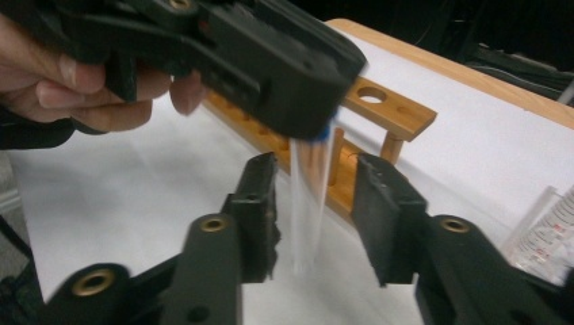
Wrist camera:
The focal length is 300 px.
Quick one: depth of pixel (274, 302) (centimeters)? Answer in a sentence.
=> The distance between the lens and pixel (274, 302) is 19.8 cm.
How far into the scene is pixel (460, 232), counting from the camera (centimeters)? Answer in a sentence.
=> The z-distance from the camera to pixel (460, 232) is 6.8 cm.
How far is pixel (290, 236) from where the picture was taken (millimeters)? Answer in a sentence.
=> Relative to the camera, pixel (290, 236) sits at a depth of 234 mm.
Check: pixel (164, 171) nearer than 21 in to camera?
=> Yes
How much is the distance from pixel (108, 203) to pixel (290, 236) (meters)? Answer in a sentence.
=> The estimated distance from pixel (290, 236) to pixel (108, 203) is 0.162 m.
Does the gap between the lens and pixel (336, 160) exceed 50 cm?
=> No
